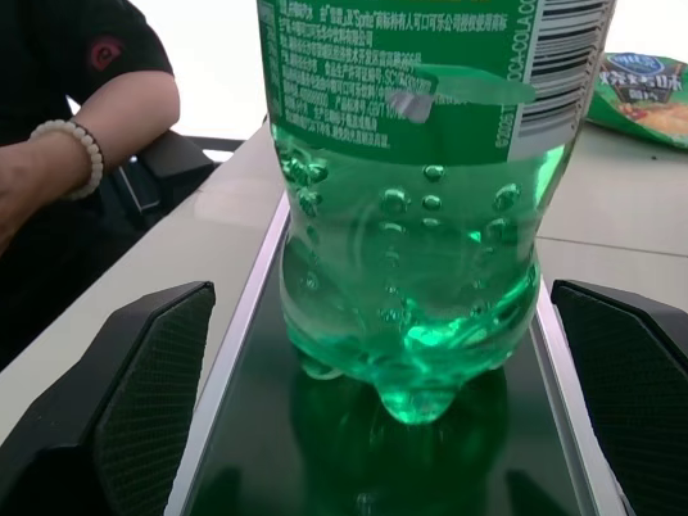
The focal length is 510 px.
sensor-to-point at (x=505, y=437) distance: 12 cm
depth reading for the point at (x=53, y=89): 56 cm
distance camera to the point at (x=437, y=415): 12 cm
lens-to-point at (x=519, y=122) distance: 8 cm
